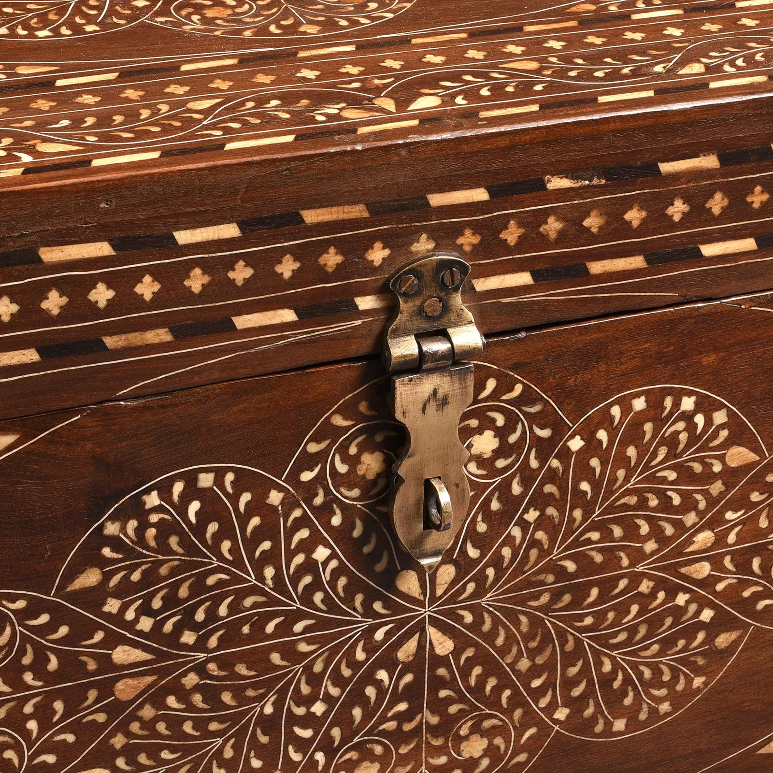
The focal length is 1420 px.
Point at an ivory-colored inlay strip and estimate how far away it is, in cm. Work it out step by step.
Pixel: (74, 251)
Edge pixels: (38, 254), (112, 248)
Size in the image = sqrt((112 - 38)^2 + (254 - 248)^2) = 74 px
Real size: about 2.4 cm
Depth = focal length * real size / size in the image = 1420 * 2.4 / 74 = 46.1 cm
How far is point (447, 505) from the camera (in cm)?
50.9
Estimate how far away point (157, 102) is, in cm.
51.7
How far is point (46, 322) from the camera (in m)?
0.470
